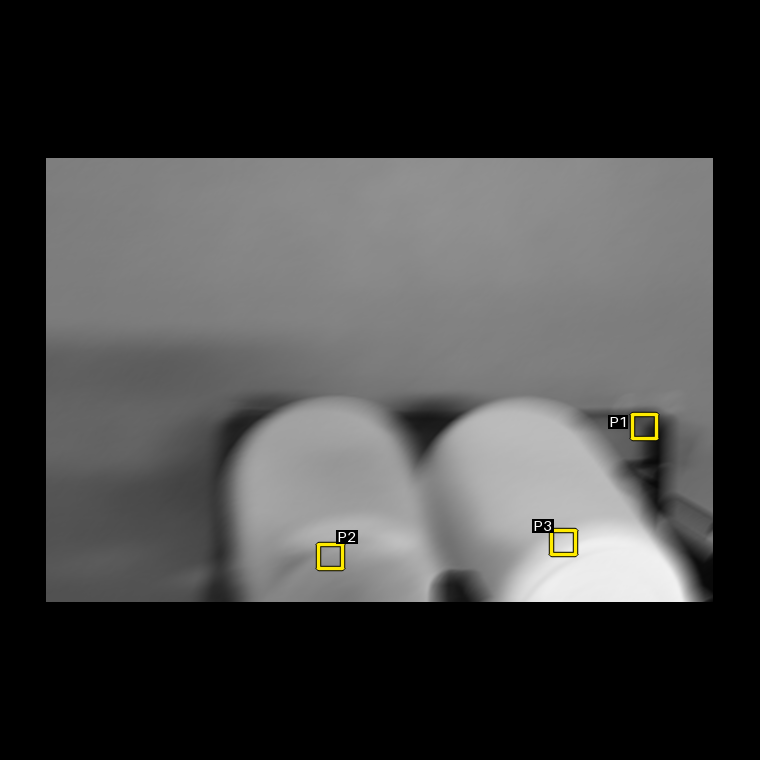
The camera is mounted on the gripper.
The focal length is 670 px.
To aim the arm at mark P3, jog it 86 mm right and 5 mm up.
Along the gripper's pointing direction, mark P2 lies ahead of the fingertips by 26 mm.
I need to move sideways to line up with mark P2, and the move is 24 mm right.
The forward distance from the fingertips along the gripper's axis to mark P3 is 16 mm.
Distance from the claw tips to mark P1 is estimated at 277 mm.
